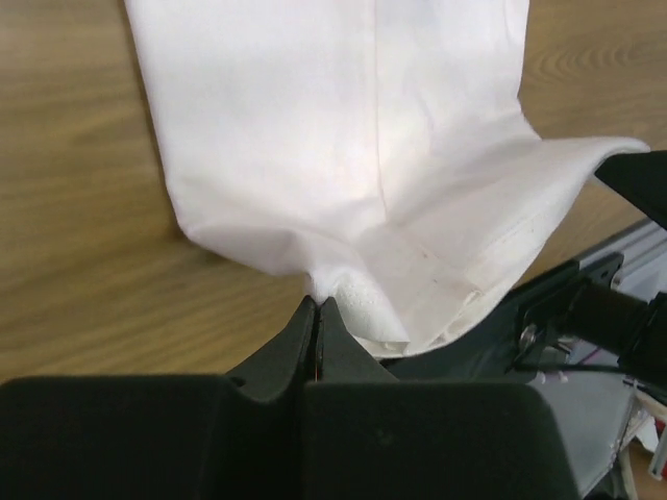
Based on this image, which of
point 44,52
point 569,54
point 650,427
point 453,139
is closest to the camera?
point 44,52

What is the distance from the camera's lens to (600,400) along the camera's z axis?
64.4 centimetres

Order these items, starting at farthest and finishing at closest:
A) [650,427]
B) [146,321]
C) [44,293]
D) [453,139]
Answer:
[650,427] → [453,139] → [146,321] → [44,293]

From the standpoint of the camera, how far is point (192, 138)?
0.17m

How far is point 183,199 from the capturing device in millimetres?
177

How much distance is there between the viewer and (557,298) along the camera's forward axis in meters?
0.41

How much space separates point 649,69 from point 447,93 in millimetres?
286

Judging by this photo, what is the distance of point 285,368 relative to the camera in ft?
0.27

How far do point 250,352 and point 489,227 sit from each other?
14.5 centimetres

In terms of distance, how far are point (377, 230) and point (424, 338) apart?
2.99 inches

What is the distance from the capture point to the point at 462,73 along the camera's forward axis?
0.810 ft

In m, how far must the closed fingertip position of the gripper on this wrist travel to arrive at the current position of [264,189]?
0.07

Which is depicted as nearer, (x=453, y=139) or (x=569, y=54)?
(x=453, y=139)

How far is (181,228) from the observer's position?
0.595 feet

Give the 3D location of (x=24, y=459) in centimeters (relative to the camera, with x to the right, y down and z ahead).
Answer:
(-2.3, 1.5, 3.0)

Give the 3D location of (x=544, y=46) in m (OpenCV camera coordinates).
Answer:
(0.149, -0.149, 0.288)

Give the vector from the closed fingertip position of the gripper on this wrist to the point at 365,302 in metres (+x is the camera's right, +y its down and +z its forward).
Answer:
(0.017, -0.001, 0.004)

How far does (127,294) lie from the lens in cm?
18.0

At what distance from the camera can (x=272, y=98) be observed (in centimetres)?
18.6

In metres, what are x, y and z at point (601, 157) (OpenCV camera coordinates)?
(0.135, -0.049, 0.205)

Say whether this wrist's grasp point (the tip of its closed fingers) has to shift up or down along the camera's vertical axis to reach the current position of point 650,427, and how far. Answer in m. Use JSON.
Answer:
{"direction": "down", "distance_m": 0.488}

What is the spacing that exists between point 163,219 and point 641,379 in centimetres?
41.4

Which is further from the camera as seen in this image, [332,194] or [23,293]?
[332,194]

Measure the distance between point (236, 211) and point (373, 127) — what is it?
0.288 ft

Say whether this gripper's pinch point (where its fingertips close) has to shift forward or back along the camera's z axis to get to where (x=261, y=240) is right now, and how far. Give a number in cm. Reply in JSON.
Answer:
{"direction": "forward", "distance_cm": 3.3}

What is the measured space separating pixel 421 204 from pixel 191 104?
0.14 meters

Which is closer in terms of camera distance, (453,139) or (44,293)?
(44,293)
